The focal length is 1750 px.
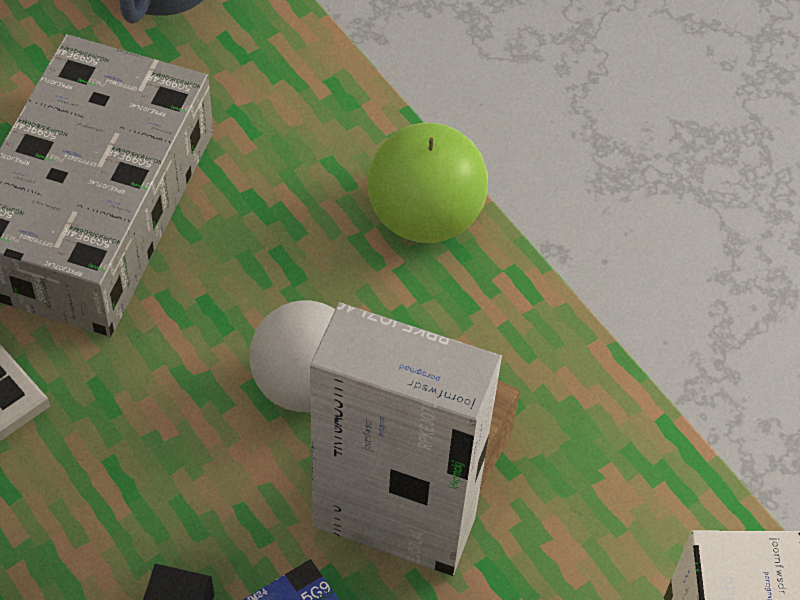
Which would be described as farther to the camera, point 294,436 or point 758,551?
point 294,436

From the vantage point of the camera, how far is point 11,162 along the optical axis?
1074mm

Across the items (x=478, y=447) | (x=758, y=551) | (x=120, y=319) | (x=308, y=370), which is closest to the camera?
(x=758, y=551)

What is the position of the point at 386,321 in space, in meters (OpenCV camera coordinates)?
(-0.007, 0.011, 0.872)

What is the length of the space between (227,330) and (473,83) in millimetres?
1167

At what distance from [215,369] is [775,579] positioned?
1.268ft

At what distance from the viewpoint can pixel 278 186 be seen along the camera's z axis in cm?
114.8

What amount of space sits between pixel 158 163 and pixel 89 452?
0.18 metres

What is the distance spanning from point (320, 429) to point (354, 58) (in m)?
0.38

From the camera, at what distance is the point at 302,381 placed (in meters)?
1.01

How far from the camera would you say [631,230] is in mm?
2087

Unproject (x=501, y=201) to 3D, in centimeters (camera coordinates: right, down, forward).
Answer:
(12.2, -11.9, 210.3)

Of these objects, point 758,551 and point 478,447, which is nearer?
point 758,551

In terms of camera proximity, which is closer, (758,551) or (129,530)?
(758,551)

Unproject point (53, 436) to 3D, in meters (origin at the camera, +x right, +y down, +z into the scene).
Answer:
(-0.207, 0.082, 1.044)

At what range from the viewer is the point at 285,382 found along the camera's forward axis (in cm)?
101.2

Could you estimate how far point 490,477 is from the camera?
1.04 m

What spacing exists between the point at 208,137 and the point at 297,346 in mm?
215

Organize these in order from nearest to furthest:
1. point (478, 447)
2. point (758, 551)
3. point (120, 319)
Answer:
point (758, 551), point (478, 447), point (120, 319)

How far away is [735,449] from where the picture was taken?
1.93 metres

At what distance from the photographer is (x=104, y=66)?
1.12 m

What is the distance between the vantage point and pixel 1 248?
104.0 centimetres

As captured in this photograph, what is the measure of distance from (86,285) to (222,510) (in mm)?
156
